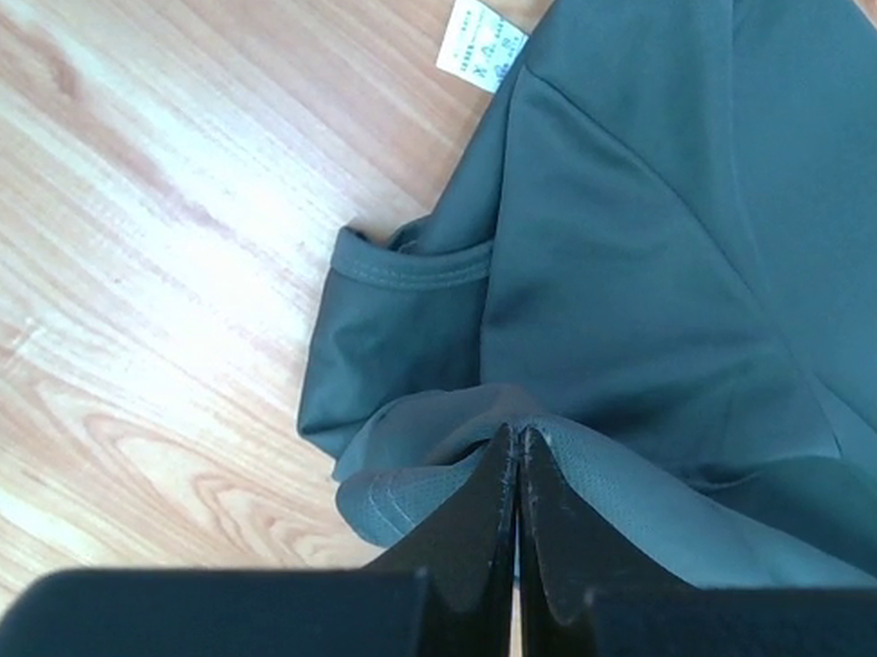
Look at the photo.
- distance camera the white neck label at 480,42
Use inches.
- 9.0 in.
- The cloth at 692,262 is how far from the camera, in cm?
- 25.4 cm.
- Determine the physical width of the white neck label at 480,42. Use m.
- 0.024 m.
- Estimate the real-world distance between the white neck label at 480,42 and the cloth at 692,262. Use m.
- 0.105 m.
